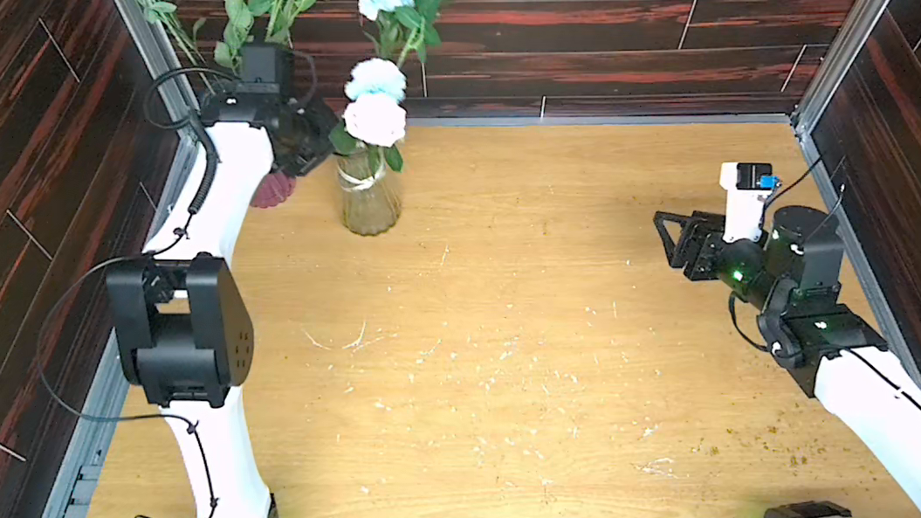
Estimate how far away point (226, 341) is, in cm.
52.4
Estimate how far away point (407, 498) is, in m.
0.811
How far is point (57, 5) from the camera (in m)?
0.867
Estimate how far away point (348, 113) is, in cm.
67.1
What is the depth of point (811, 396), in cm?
59.7
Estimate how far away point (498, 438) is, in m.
0.858
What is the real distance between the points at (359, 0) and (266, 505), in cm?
60.7
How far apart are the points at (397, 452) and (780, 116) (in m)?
0.944
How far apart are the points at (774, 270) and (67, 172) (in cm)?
89.5
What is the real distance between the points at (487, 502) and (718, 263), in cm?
41.3
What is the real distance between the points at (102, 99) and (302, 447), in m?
0.592
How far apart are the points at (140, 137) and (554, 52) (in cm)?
71.7
